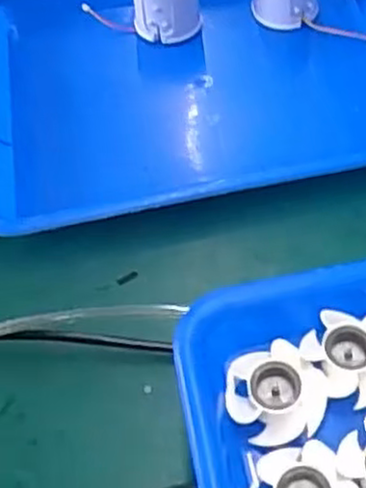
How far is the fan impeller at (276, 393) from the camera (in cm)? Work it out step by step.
Edge pixels: (276, 339), (276, 447)
Actual size ≈ 4.9 cm
Size in the image = 447 − 339 = 108 px
Focal length ≈ 720 px
Distance from the camera = focal length × actual size ÷ size in the image = 720 × 4.9 ÷ 108 = 32.7 cm
